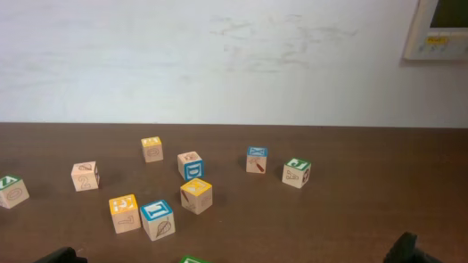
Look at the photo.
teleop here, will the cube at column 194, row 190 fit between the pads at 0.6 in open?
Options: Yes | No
No
